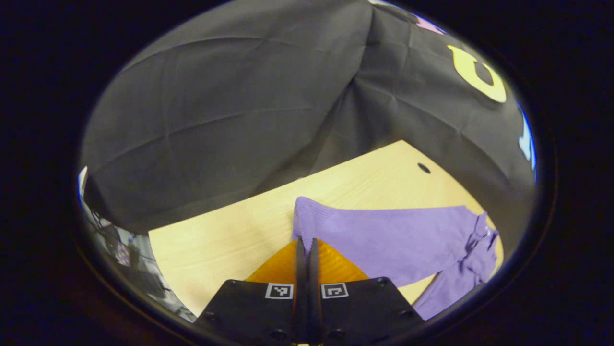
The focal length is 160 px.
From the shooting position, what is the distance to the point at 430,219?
206mm

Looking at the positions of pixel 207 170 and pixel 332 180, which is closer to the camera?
pixel 332 180

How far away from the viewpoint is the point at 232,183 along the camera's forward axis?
2.162 feet

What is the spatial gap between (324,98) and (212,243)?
75.1 centimetres

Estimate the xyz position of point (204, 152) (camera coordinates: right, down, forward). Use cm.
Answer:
(-39.1, -10.5, 48.1)

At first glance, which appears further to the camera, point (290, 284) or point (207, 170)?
point (207, 170)

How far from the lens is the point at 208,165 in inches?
20.78

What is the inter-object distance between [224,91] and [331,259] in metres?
0.56

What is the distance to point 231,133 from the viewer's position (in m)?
0.51

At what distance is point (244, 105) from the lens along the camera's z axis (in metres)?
0.47

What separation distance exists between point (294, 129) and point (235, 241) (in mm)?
626

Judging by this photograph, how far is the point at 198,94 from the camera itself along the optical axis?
33.2cm

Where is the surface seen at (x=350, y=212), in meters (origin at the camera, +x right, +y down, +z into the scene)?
(0.062, 0.058, 0.210)

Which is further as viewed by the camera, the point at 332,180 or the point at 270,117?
the point at 270,117

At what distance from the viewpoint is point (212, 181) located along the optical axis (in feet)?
1.92

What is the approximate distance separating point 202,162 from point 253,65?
449 mm

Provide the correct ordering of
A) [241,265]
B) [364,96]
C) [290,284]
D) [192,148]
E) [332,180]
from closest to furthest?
1. [290,284]
2. [241,265]
3. [332,180]
4. [192,148]
5. [364,96]

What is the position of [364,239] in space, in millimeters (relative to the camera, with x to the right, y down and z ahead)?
(75, 94, 178)

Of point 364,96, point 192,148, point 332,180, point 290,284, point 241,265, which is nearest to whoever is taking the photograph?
point 290,284

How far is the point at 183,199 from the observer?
52.8cm

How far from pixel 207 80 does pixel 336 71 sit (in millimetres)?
544

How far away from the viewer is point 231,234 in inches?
6.22

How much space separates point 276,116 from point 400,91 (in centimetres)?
57.3
